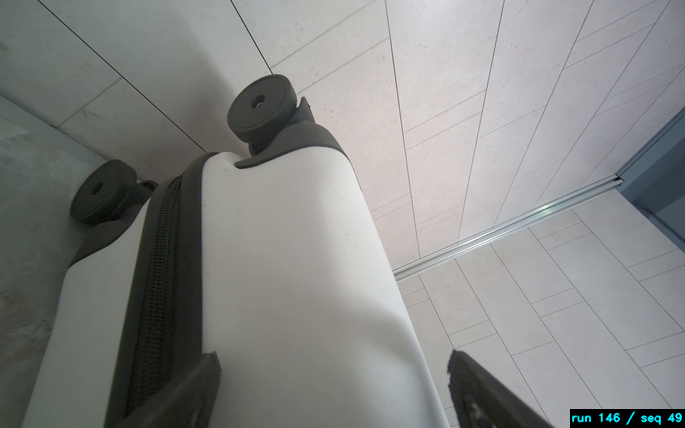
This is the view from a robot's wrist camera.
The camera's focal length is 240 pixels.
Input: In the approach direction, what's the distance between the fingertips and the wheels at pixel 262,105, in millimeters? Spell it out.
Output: one hundred forty-two millimetres
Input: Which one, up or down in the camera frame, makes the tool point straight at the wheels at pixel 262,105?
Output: up
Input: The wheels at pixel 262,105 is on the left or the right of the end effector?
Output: left
